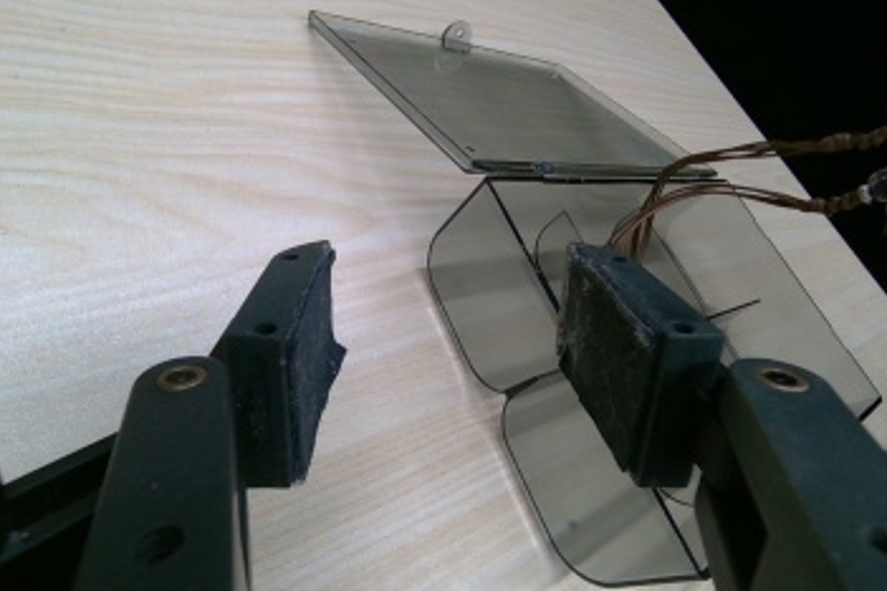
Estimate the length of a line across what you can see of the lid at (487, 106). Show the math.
Actual size ~ 15.0 cm
Edge pixels: (319, 31), (642, 175)
Apparent size = sqrt((642 - 319)**2 + (175 - 31)**2) = 354 px
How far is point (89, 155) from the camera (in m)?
0.156
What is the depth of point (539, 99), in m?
0.314
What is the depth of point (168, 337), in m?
0.141
